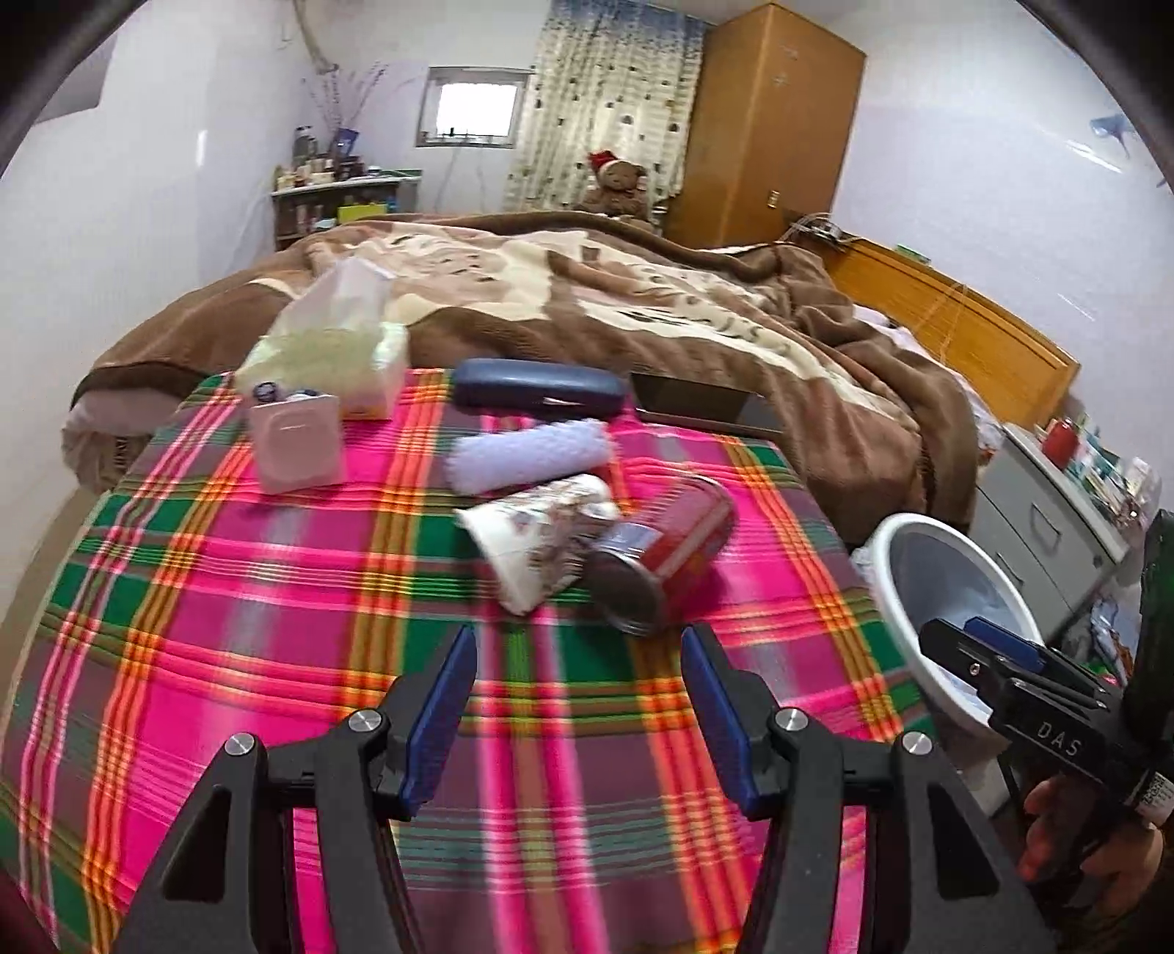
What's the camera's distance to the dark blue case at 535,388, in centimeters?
approx. 35.3 centimeters
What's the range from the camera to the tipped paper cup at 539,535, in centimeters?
approx. 22.0 centimeters
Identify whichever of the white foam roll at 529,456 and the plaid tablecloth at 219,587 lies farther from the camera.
the white foam roll
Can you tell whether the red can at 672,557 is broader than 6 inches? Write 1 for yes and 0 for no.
0
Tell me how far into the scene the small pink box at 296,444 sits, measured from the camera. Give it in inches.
approx. 9.4 inches
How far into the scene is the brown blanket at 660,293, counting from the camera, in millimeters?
approx. 883 millimeters
